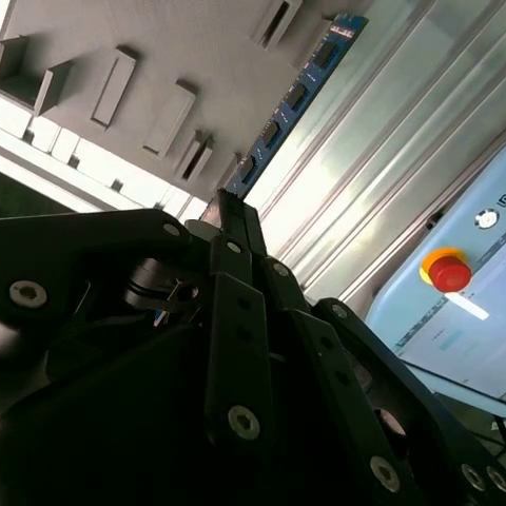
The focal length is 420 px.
Measure the width of the red button from the image. Tell me briefly.
Answer:
Approximately 30 mm.
